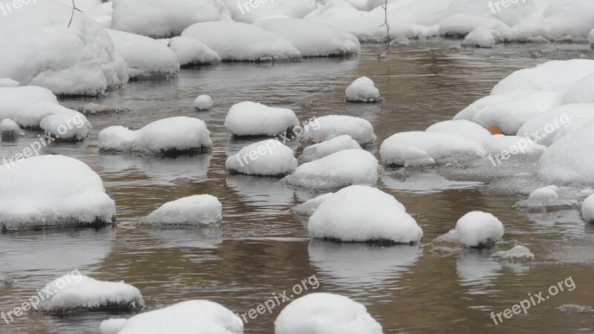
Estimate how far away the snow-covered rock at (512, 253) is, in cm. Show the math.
Endpoints: (491, 255), (534, 255)
Real size ~ 37.9 cm
Size in the image = 534 - 491 = 43 px
Focal length ~ 1150 px
Depth = focal length * real size / size in the image = 1150 * 37.9 / 43 = 1013.6 cm
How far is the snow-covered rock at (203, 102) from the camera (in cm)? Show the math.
Endpoints: (193, 102), (213, 102)
Real size ~ 35.3 cm
Size in the image = 213 - 193 = 20 px
Depth = focal length * real size / size in the image = 1150 * 35.3 / 20 = 2029.8 cm
